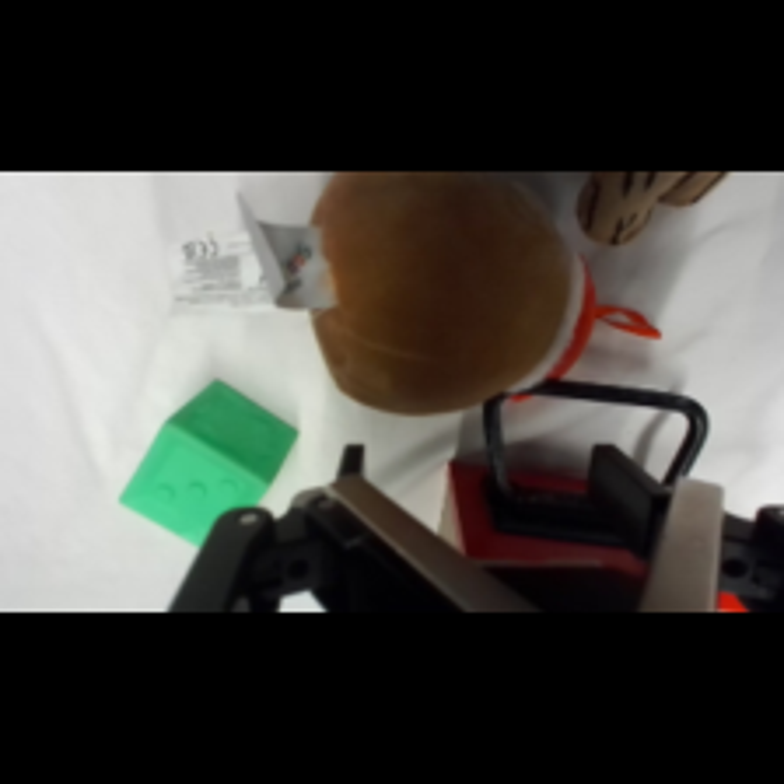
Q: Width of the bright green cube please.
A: 5.3 cm
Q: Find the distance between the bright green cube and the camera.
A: 19.5 cm
